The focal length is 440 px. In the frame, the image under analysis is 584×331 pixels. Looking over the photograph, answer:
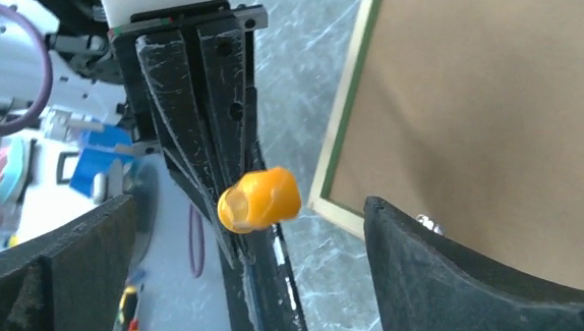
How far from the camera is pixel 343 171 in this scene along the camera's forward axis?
368mm

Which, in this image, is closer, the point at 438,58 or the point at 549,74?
the point at 549,74

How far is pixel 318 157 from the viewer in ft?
1.38

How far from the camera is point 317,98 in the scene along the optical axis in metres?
0.44

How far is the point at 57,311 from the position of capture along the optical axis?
3.54 inches

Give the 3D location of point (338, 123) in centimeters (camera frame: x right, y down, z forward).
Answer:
(3.8, -3.5, 37.5)

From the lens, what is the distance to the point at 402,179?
31.5cm

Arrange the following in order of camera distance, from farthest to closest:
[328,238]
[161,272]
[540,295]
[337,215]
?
[161,272] > [328,238] > [337,215] > [540,295]

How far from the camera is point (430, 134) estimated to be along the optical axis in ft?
0.99

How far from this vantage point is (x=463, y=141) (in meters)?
0.28

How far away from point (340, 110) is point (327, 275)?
0.461 ft

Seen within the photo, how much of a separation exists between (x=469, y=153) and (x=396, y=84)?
0.09 m

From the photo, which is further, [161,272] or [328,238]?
[161,272]

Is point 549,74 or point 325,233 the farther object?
point 325,233

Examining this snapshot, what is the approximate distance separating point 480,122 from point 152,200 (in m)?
0.68

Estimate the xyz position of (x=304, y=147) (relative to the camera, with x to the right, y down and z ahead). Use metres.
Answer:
(0.012, -0.019, 0.443)

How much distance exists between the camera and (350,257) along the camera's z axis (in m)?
0.36

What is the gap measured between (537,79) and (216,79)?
174mm

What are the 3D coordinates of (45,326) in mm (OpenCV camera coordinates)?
(-49, 32, 85)

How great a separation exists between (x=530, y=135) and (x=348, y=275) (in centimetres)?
17.7

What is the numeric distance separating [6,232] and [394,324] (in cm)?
303.4

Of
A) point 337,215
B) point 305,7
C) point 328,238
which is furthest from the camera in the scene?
point 305,7

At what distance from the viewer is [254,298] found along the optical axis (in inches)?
18.12
